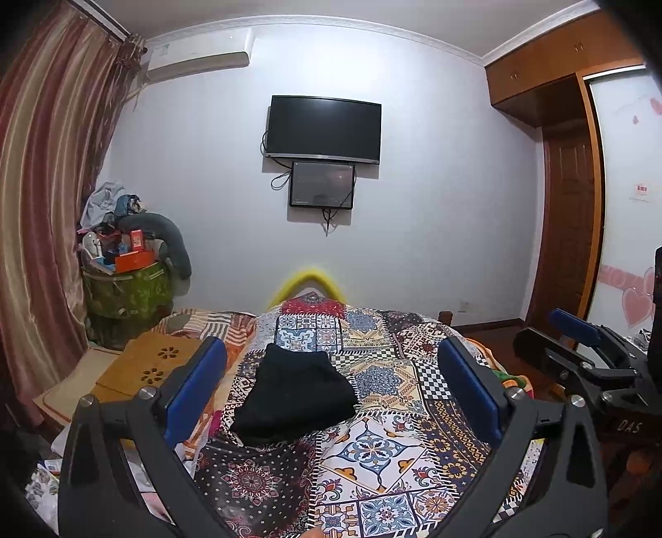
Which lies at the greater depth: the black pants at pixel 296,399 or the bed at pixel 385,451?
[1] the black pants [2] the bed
1
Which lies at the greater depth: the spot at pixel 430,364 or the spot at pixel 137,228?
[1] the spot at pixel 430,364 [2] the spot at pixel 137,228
2
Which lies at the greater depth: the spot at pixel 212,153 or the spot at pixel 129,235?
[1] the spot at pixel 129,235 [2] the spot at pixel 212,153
2
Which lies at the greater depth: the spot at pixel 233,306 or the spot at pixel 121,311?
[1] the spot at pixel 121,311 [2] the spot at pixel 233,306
2
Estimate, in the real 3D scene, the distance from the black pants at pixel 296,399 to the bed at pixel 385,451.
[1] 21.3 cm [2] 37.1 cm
1
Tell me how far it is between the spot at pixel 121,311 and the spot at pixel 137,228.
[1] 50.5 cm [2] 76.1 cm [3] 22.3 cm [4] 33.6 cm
1
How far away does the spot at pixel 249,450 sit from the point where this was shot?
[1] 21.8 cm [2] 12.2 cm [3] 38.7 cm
3
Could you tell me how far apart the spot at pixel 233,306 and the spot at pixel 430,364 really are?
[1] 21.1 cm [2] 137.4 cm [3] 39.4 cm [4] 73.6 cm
2
